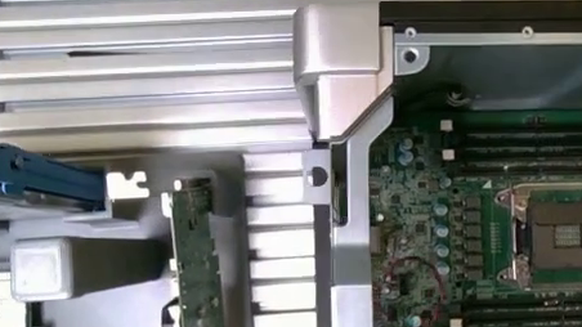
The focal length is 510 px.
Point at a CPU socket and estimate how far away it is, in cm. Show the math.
Position in the image: (568, 224)
Edges: (561, 183), (564, 289)
Size in pixels = sqrt((564 - 561)^2 + (289 - 183)^2) = 106 px
Real size: about 7.6 cm
Distance from the camera = focal length * real size / size in pixels = 510 * 7.6 / 106 = 36.6 cm
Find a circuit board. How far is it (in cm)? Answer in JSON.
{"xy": [565, 255], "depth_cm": 36.1}
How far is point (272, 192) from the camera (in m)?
0.379
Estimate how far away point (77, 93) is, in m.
0.380
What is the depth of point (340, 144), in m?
0.226
